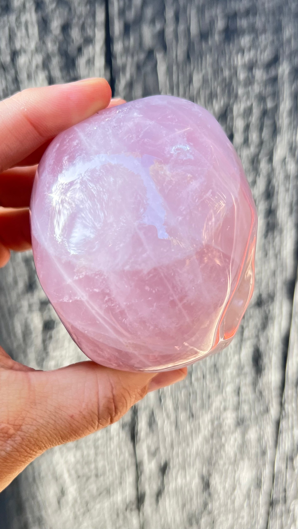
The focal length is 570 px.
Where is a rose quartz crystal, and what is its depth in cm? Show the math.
Location: (145, 233)
Edges: (134, 102), (156, 368)
Size in the image = √((156 - 134)² + (368 - 102)²) = 267 px
Actual size ≈ 8.1 cm
Distance from the camera = focal length · actual size / size in the image = 570 · 8.1 / 267 = 17.3 cm
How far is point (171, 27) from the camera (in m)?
0.222
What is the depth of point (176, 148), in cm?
17.1
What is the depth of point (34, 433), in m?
0.188
